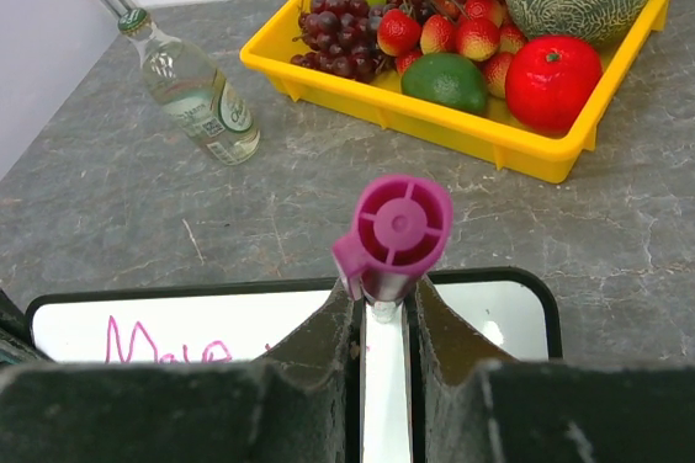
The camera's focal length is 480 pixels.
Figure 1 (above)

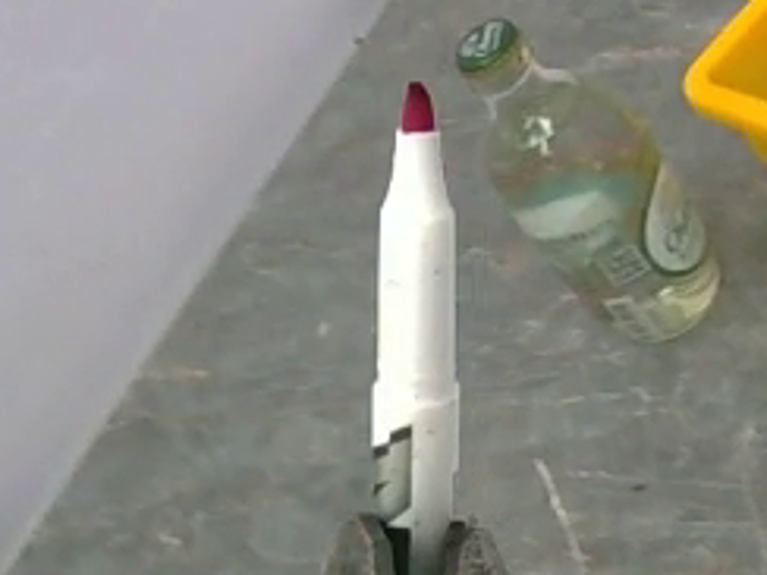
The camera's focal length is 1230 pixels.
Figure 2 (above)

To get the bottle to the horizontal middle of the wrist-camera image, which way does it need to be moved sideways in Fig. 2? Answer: left
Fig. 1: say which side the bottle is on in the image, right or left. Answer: left
